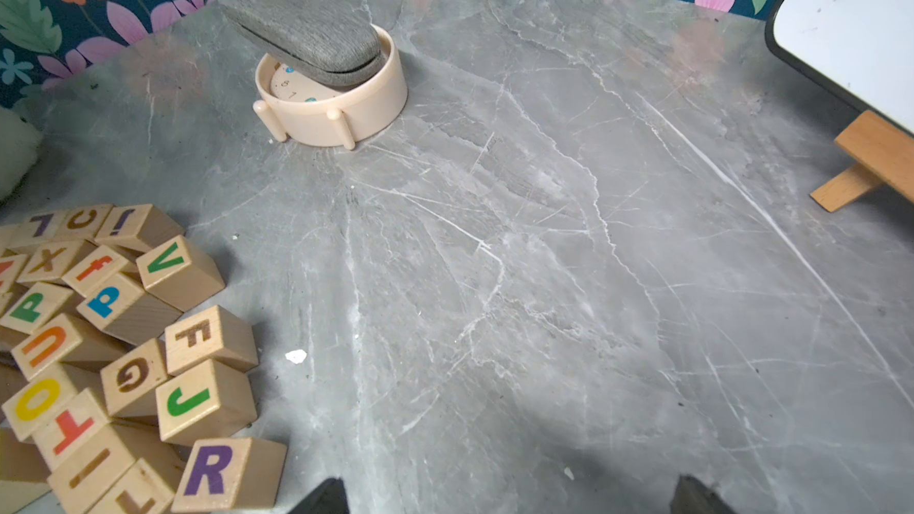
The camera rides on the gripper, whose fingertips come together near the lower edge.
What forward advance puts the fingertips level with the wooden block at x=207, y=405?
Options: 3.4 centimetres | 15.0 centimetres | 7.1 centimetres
7.1 centimetres
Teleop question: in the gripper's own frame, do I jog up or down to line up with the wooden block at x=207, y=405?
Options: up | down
down
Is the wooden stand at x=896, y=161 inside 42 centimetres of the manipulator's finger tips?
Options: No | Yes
Yes
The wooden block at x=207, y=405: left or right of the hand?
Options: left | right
left
